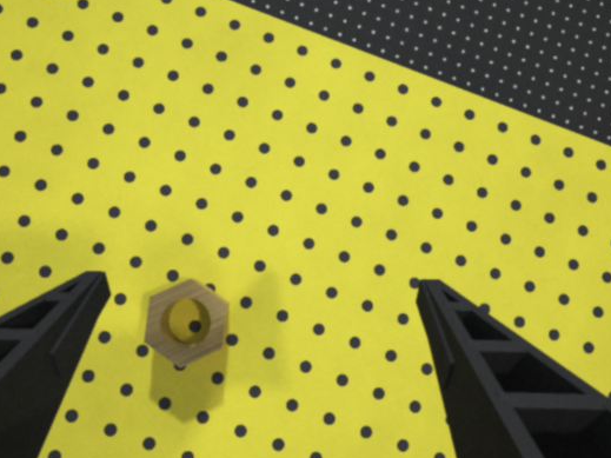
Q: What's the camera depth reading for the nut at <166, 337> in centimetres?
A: 21.8 centimeters
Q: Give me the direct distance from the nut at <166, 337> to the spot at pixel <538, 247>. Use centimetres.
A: 21.5 centimeters
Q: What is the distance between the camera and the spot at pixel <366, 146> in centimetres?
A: 25.9 centimeters
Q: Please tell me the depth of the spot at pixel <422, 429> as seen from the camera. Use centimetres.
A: 24.0 centimeters
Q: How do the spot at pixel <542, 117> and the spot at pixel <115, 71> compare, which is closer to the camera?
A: the spot at pixel <115, 71>
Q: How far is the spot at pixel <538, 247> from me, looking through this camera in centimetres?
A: 26.0 centimeters
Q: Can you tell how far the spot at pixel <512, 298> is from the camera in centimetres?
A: 25.4 centimeters
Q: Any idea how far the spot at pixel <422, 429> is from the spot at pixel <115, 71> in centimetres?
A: 26.5 centimeters
